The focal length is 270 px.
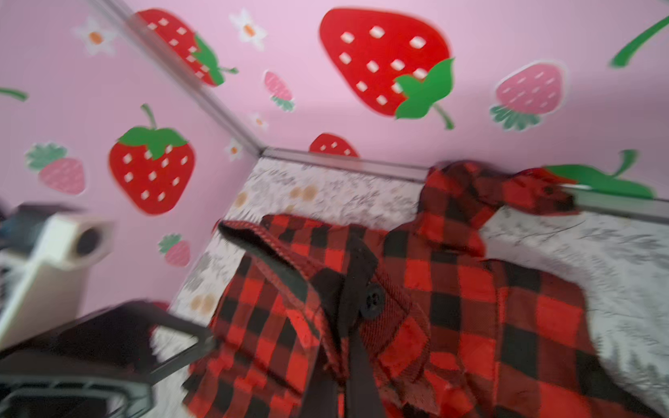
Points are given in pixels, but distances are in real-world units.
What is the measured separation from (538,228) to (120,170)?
75.5 centimetres

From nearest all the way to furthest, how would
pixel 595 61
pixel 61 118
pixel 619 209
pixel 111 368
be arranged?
pixel 111 368, pixel 595 61, pixel 619 209, pixel 61 118

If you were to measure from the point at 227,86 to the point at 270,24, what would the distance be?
254mm

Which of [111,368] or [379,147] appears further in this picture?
[379,147]

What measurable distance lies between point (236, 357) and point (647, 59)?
0.625m

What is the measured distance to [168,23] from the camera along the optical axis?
490mm

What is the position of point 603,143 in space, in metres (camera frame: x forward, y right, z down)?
(0.299, 0.311, -0.071)

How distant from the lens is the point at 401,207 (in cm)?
47.3

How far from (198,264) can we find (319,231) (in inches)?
13.88

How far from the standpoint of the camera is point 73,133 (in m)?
0.505

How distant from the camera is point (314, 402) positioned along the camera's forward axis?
6.6 centimetres

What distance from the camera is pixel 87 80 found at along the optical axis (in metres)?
0.502

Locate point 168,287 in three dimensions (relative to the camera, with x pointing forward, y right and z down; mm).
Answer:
(699, -409, 178)

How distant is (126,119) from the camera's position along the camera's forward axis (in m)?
0.559

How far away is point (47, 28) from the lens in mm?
450

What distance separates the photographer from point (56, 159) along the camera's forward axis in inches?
19.51

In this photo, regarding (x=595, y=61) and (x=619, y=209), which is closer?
(x=595, y=61)

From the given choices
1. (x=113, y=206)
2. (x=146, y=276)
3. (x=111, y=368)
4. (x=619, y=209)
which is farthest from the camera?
(x=146, y=276)

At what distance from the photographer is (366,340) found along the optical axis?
0.104m

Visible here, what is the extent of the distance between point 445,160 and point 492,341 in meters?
0.260

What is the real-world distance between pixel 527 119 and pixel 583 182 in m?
0.131

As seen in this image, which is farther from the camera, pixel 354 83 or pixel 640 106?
pixel 354 83

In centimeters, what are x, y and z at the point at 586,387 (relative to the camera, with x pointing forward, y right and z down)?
(27.4, 25.2, 16.5)
